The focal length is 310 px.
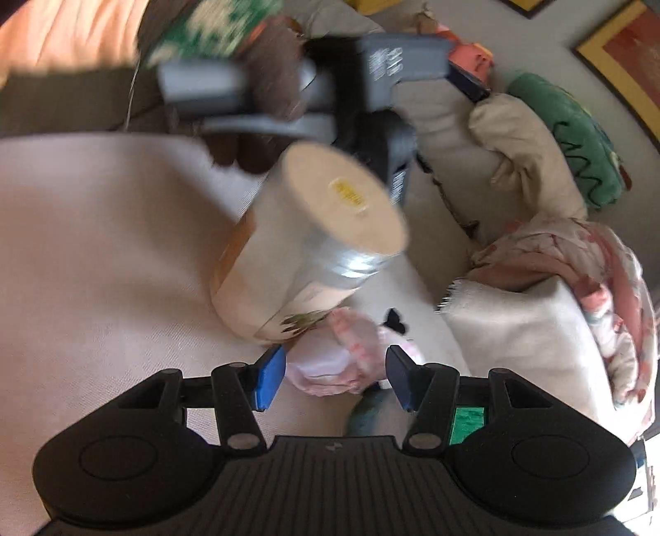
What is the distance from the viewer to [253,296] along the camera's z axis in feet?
0.502

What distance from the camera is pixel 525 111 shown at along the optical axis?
2.142ft

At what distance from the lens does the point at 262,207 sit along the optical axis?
131mm

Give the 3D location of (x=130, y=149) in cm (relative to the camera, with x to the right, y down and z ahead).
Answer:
(-16.4, -10.6, 19.2)

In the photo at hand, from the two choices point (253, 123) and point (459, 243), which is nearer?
point (253, 123)

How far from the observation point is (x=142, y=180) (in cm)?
18.7

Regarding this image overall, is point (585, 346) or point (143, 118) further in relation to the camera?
point (143, 118)

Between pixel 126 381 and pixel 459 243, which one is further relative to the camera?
pixel 459 243

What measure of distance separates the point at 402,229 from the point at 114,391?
168 mm

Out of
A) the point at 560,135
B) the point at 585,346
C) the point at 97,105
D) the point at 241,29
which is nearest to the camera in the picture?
the point at 241,29

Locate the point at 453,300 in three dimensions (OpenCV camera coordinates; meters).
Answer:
(0.113, 0.018, 0.277)

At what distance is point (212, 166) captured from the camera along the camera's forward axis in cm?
24.0

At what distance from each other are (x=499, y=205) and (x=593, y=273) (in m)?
0.422

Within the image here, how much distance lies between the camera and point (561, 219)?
48.1 cm

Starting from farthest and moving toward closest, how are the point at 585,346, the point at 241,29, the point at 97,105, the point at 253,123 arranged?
the point at 97,105
the point at 585,346
the point at 253,123
the point at 241,29

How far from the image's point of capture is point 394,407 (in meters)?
0.161

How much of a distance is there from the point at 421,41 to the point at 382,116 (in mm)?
60

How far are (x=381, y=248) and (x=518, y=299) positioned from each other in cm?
19.5

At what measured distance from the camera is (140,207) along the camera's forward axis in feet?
0.581

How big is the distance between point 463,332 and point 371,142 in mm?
211

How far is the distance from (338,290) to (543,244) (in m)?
0.523

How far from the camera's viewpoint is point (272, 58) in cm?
12.9

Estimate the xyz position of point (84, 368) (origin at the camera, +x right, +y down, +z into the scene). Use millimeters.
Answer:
(-125, 43, 112)
